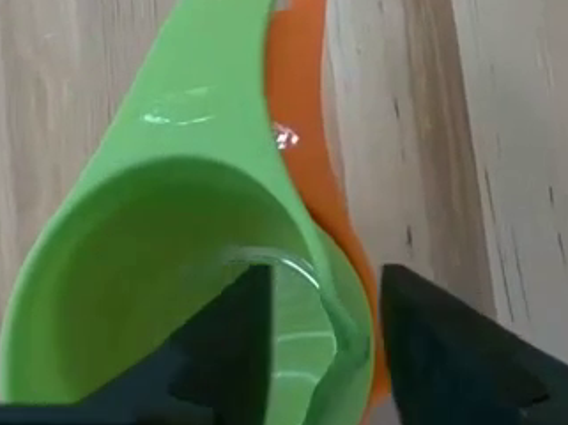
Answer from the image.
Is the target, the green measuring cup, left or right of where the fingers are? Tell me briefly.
To line up with the green measuring cup, the gripper must shift left.
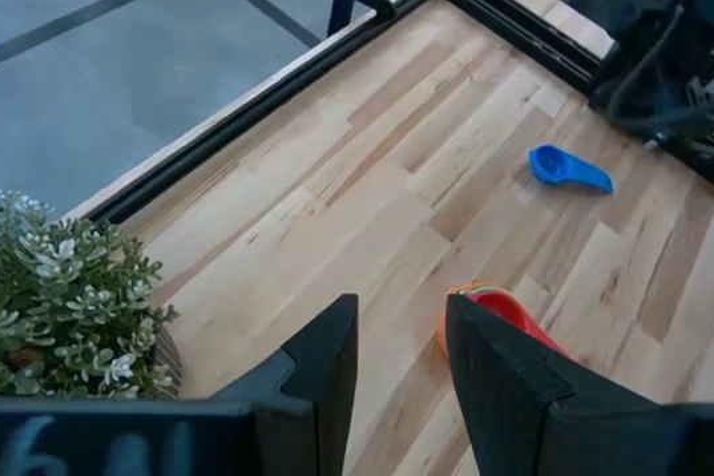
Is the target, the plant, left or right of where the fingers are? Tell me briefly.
To line up with the plant, the gripper must shift left.
